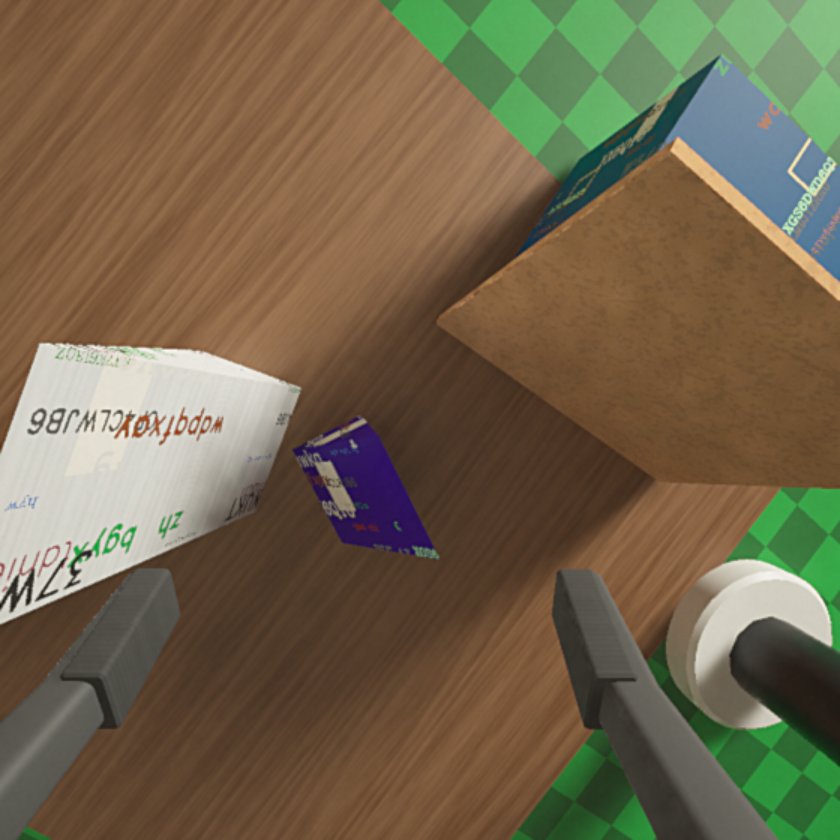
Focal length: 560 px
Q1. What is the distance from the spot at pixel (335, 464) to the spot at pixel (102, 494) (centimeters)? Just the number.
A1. 10.5

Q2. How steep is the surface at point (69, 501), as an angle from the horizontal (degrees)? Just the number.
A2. 73

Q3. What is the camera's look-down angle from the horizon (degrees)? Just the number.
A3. 77

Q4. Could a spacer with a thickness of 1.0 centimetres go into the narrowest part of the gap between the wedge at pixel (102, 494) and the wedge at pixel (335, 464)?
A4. No

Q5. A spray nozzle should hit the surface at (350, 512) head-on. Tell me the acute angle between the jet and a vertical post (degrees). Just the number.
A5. 63

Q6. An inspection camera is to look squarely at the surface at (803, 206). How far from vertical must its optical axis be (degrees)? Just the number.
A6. 0

